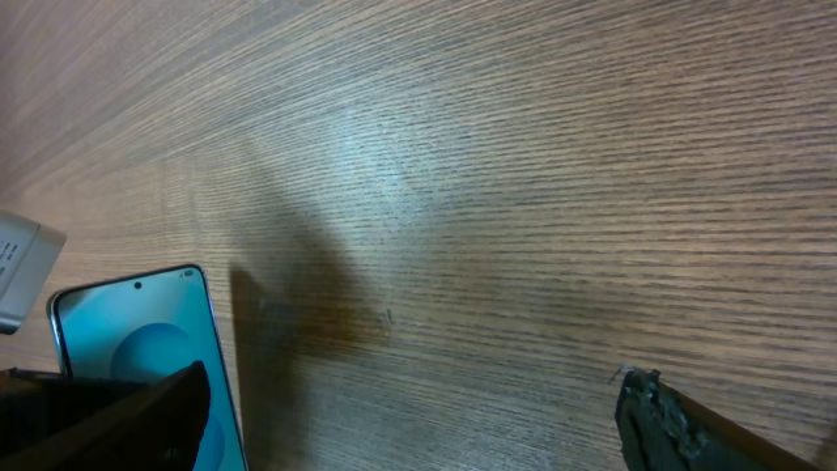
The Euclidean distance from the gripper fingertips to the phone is 13.2 cm.
